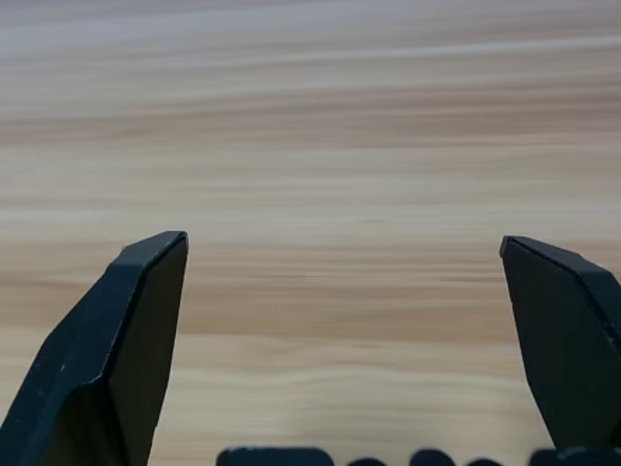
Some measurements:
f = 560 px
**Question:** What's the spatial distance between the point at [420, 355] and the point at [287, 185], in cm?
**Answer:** 12.9 cm

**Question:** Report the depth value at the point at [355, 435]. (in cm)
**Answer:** 21.2 cm

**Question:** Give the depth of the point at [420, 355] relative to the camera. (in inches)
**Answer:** 9.2 in

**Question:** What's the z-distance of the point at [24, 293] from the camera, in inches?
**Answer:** 11.5 in

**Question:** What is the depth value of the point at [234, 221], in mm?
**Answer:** 303 mm

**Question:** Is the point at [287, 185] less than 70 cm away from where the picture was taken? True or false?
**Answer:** true

